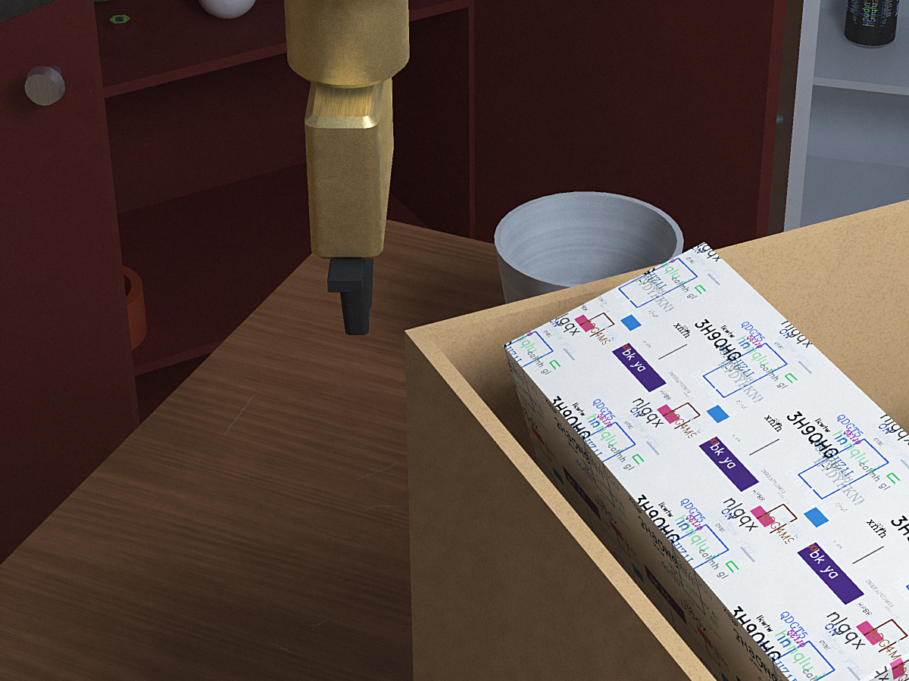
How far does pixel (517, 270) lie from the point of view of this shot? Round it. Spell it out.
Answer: ninety-seven centimetres
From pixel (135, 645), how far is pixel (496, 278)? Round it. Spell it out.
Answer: thirty-two centimetres
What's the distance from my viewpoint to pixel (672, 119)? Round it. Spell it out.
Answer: one hundred seventy-nine centimetres
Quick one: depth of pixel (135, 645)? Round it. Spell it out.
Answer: eighty-nine centimetres
